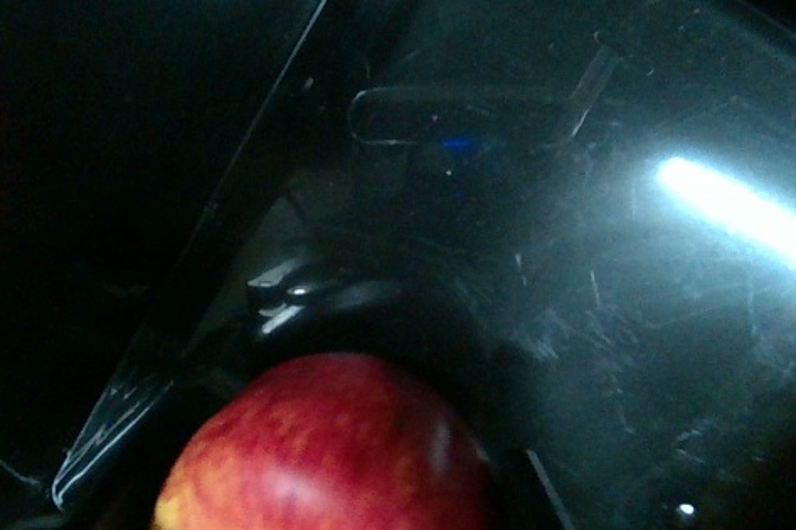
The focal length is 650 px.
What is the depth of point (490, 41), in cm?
15.3
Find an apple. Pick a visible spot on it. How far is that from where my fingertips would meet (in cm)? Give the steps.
Where the fingertips would meet: at (327, 492), depth ≈ 16.4 cm
Apple: at (323, 515), depth ≈ 10.9 cm
Ahead = object depth - fingertip depth = 10.9 - 16.4 = -5.5 cm
Right of the fingertips ≈ 0.3 cm
Down from the fingertips ≈ -1.7 cm
Total distance = √(ahead² + right² + down²) = √((-5.5)² + 0.3² + (-1.7)²) = 5.8 cm
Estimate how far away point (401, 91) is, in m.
0.159
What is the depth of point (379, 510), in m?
0.109
